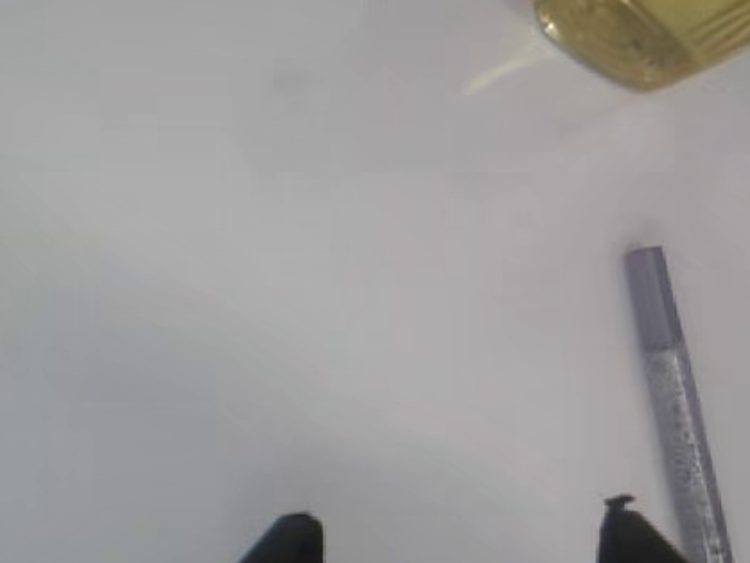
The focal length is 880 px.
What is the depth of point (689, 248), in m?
0.299
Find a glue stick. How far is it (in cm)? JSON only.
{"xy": [677, 416], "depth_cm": 29.0}
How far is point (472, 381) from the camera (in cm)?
27.8
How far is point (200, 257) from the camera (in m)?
0.255
